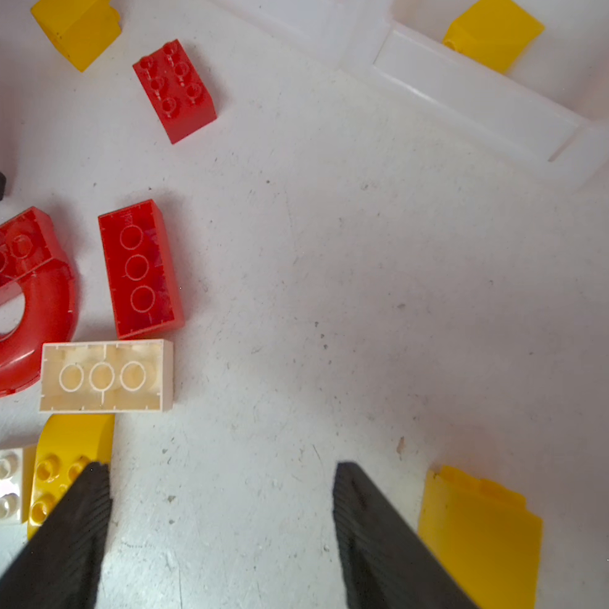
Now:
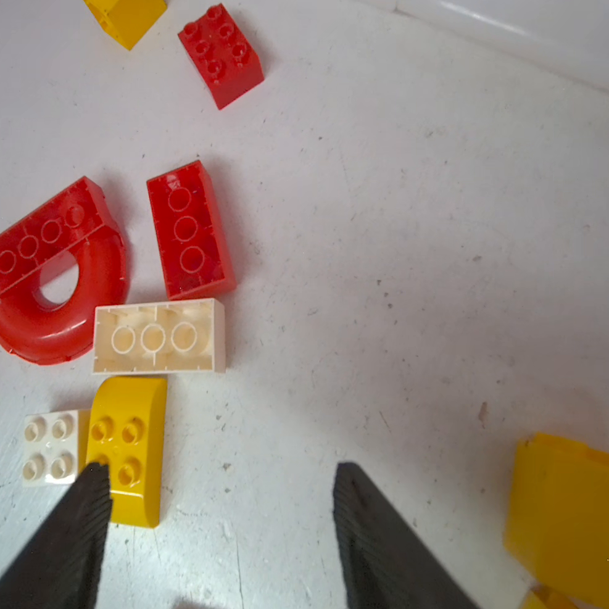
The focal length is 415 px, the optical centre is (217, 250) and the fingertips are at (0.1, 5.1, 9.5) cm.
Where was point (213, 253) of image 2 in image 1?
[164, 293]
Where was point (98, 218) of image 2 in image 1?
[46, 250]
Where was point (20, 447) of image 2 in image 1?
out of view
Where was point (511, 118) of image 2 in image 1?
[434, 178]
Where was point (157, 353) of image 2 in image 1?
[106, 391]
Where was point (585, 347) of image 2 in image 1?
[484, 389]
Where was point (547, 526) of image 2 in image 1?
[446, 552]
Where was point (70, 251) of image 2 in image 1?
[16, 282]
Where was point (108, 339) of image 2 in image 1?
[56, 376]
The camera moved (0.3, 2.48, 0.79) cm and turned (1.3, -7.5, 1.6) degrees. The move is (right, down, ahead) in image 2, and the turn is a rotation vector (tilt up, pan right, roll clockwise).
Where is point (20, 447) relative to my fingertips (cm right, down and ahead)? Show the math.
In image 1: out of view, so can't triangulate
Depth: about 23.5 cm
Right of the camera: about -11.2 cm
Down from the camera: about 10.4 cm
From the fingertips = (right, down, depth) - fingertips = (-11.2, 10.4, 23.5) - (0.1, 5.1, 9.5) = (-11.3, 5.3, 14.0) cm
Between the fingers? no
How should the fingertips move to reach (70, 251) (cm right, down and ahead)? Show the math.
In image 1: (16, 282)
Lens distortion: small
With the camera's turn undone = (16, 282) rotated by (-1.3, 7.5, -1.6) degrees = (80, 294)
Disparity in y = 294 - 251 = 43 px
Pixels from centre = 294 - 250 = 44 px
Depth = (focal length * move down - pixels from centre * move ahead) / disparity = (415 * 2.48 - 44 * 0.79) / 43 = (1029.2 - 34.76) / 43 = 994.44 / 43 = 23.1 cm
Right of the camera = (x - centre x) * depth / focal length = (70 - 217) * 23.1 / 415 = -8.2 cm
Down from the camera = (y - centre y) * depth / focal length = (251 - 250) * 23.1 / 415 = 0.1 cm
From the fingertips = (right, down, depth) - fingertips = (-8.2, 0.1, 23.1) - (0.1, 5.1, 9.5) = (-8.3, -5.0, 13.6) cm
Between the fingers? no
